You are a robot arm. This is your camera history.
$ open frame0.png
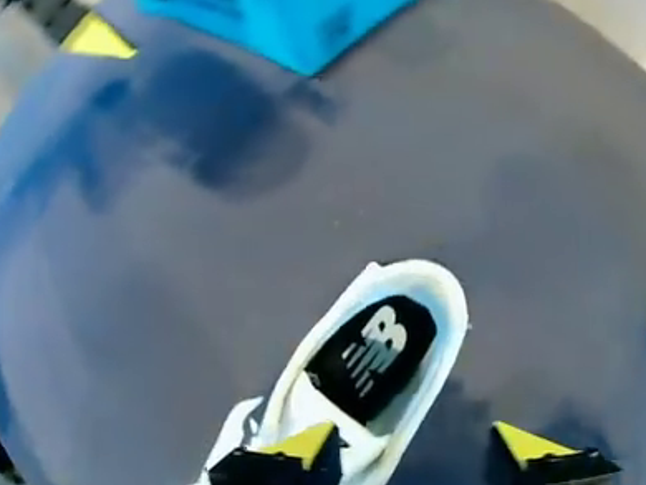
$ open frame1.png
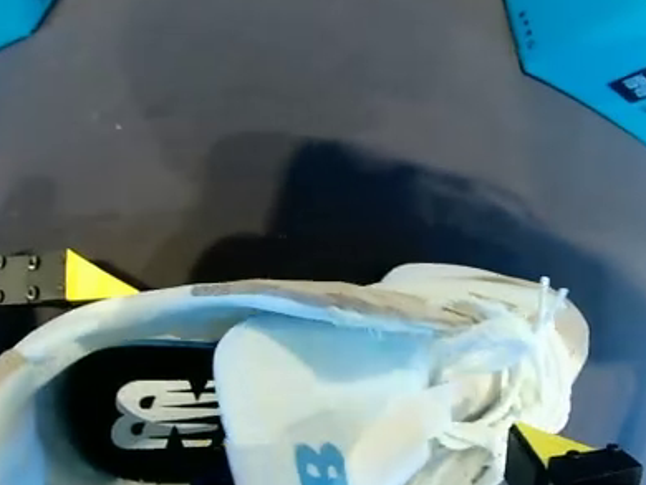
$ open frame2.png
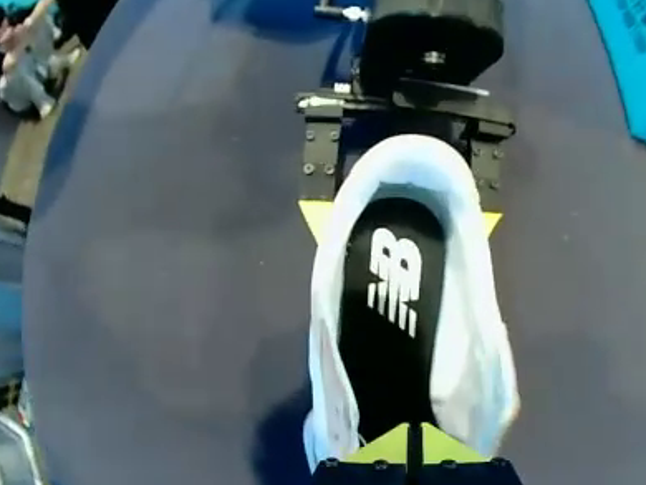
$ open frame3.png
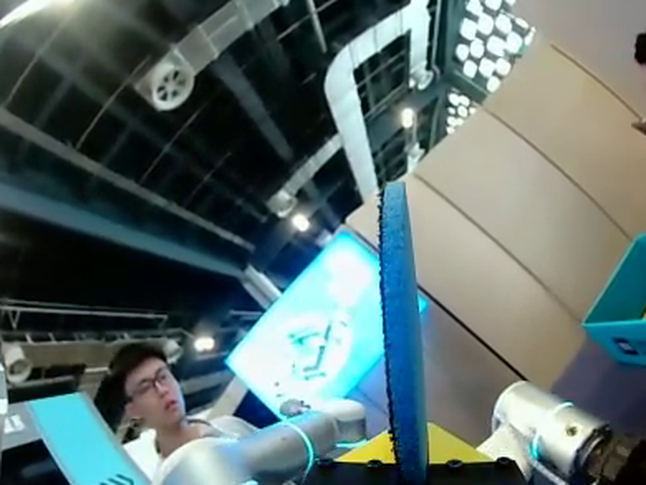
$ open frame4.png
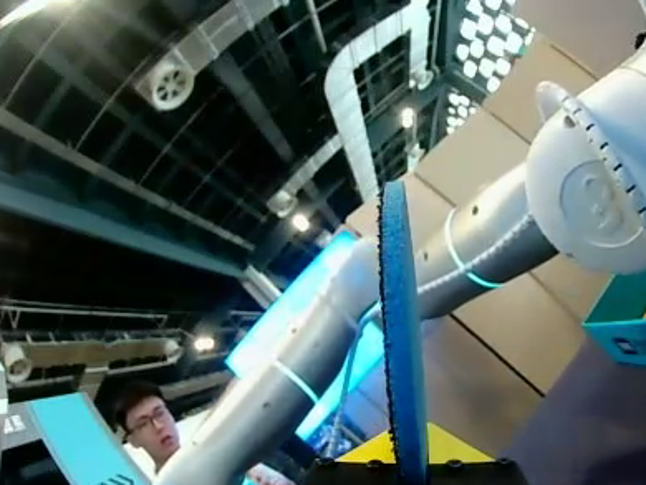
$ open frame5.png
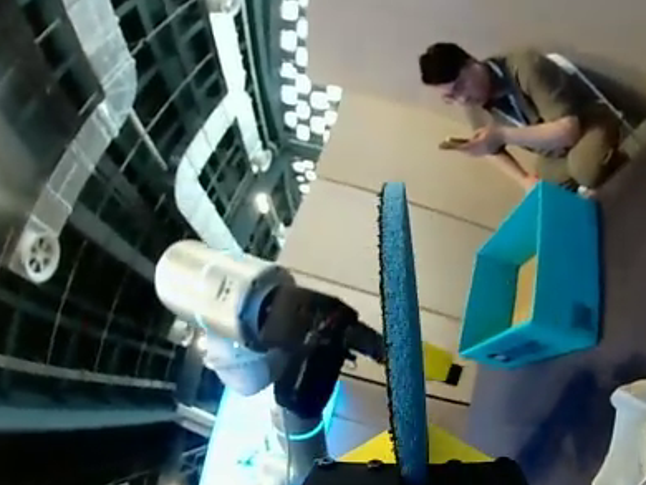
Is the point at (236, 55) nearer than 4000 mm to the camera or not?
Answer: no
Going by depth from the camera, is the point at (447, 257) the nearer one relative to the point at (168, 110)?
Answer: yes
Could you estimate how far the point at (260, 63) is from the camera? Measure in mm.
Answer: 5526 mm, roughly.
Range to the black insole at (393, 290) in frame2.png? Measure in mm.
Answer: It's about 193 mm away.
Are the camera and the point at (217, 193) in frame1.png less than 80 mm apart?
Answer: no
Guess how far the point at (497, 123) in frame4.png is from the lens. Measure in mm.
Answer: About 2276 mm.
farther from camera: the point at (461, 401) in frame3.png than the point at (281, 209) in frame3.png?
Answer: no
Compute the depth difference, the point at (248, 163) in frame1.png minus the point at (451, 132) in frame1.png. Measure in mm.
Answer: Around -35 mm, I think.
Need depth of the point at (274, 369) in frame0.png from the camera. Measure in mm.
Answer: Around 259 mm.
